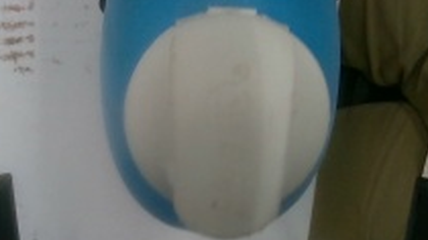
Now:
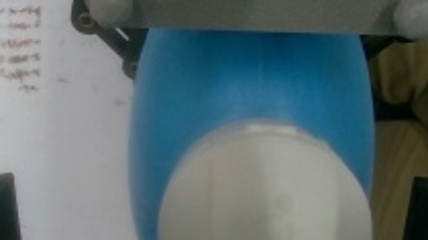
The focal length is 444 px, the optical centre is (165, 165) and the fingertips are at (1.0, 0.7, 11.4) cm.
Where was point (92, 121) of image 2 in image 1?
[85, 101]
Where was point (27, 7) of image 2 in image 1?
out of view
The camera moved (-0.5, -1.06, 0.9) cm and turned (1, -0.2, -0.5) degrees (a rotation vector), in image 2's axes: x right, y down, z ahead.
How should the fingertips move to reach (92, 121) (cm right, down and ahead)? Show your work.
Match in image 1: (85, 101)
Lens distortion: small
With the camera's turn undone = (85, 101) rotated by (-1, 0.2, 0.5) degrees = (87, 108)
Parallax in y = 108 − 121 = -13 px
Pixels from centre = 108 − 165 = -57 px
Depth = (focal length × move down − pixels from centre × move ahead) / parallax = (444 × (-1.06) − (-57) × 0.9) / (-13) = (-470.64 − (-51.3)) / (-13) = -419.34 / (-13) = 32.3 cm
Right of the camera = (x − centre x) × depth / focal length = (92 − 165) × 32.3 / 444 = -5.3 cm
Down from the camera = (y − centre y) × depth / focal length = (121 − 165) × 32.3 / 444 = -3.2 cm
From the fingertips = (right, down, depth) − fingertips = (-5.3, -3.2, 32.3) − (1.0, 0.7, 11.4) = (-6.3, -3.9, 20.9) cm
Would the fingertips close on that exact spot? no
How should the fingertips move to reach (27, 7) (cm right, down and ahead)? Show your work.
Match in image 1: out of view, so can't triangulate
Depth by eye ≈ 31.7 cm
Right of the camera = (x − centre x) × depth / focal length = (27 − 165) × 31.7 / 444 = -9.9 cm
Down from the camera = (y − centre y) × depth / focal length = (7 − 165) × 31.7 / 444 = -11.3 cm
From the fingertips = (right, down, depth) − fingertips = (-9.9, -11.3, 31.7) − (1.0, 0.7, 11.4) = (-10.9, -12.0, 20.3) cm
Would the fingertips close on that exact spot? no
